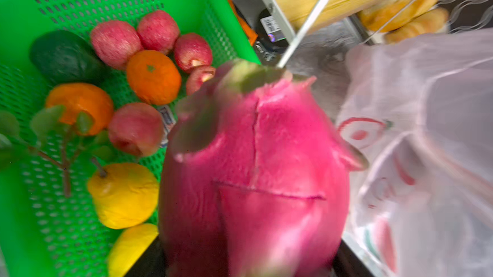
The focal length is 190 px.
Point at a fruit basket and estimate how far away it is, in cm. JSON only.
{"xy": [55, 241], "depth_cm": 16.7}
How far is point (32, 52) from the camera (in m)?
0.212
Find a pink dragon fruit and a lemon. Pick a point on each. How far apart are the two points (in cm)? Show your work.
Pink dragon fruit: at (253, 204), depth: about 5.4 cm
Lemon: at (136, 237), depth: about 20.3 cm
Difference in the image plane: about 15.2 cm
Depth difference = 20.3 - 5.4 = 14.9 cm
Straight-line distance = sqrt(difference in the image plane^2 + depth difference^2) = sqrt(15.2^2 + 14.9^2) = 21.3 cm
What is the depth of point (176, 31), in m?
0.272
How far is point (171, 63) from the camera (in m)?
0.251
